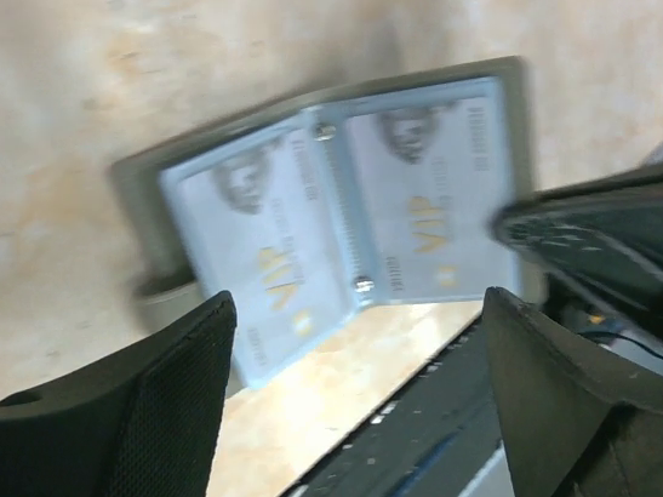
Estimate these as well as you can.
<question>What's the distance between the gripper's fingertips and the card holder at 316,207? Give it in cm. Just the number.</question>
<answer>7.1</answer>
